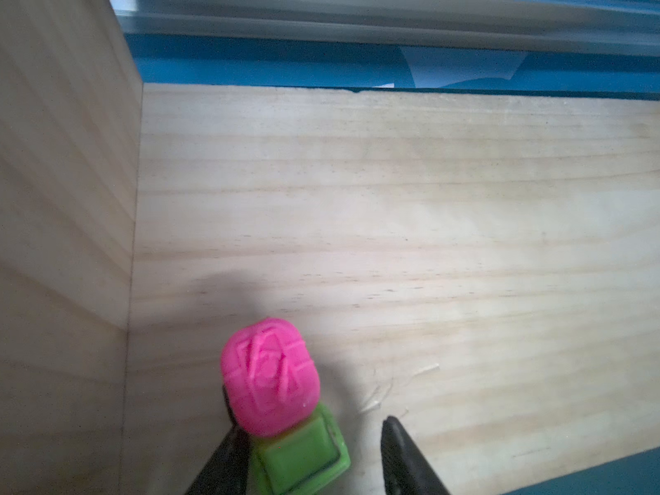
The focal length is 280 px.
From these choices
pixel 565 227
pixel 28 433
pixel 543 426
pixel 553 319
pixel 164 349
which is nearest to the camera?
pixel 28 433

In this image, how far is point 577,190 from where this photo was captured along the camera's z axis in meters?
0.18

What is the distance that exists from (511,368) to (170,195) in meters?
0.17

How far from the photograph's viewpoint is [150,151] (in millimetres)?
130

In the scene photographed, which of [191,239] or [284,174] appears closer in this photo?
[191,239]

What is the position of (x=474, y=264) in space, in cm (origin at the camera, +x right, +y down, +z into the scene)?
(7.3, 0.9, 14.4)

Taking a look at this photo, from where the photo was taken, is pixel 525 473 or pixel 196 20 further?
pixel 196 20

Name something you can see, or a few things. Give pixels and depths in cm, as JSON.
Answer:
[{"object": "pink-and-green toy vehicle", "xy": [271, 376], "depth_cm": 7.4}]

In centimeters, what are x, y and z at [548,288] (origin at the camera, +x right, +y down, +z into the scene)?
(11.2, 2.1, 14.8)

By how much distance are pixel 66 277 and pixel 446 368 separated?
0.14 meters

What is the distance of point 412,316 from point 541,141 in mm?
156

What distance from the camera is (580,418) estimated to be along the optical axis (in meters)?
0.12

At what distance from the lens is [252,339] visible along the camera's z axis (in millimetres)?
78

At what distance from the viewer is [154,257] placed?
110mm

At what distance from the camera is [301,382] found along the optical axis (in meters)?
0.08

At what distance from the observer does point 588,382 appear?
13.1 centimetres

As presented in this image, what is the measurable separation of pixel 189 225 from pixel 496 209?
0.16 meters

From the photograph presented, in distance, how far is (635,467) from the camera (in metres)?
0.12
